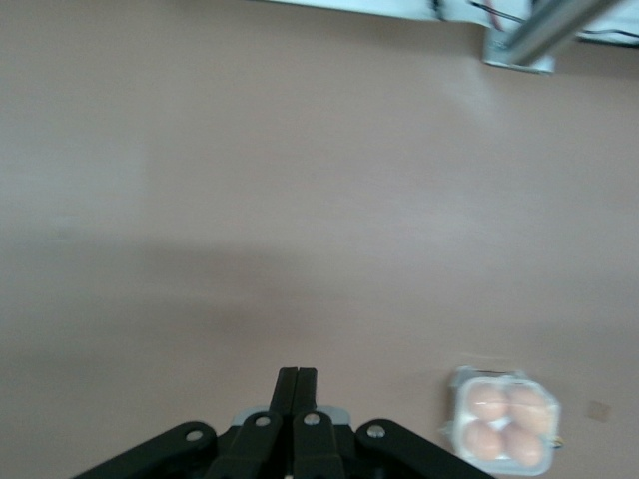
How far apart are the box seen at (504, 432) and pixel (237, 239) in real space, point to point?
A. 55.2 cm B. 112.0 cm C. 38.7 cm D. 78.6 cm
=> C. 38.7 cm
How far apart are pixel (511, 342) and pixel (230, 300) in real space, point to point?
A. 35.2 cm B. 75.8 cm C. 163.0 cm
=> A. 35.2 cm
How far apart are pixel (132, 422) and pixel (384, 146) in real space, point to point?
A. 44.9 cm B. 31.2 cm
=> A. 44.9 cm
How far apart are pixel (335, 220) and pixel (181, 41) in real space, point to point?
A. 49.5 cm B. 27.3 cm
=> B. 27.3 cm
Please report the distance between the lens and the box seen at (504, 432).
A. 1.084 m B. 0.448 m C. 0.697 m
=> B. 0.448 m
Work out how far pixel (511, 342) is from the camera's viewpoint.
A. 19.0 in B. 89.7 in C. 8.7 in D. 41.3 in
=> A. 19.0 in
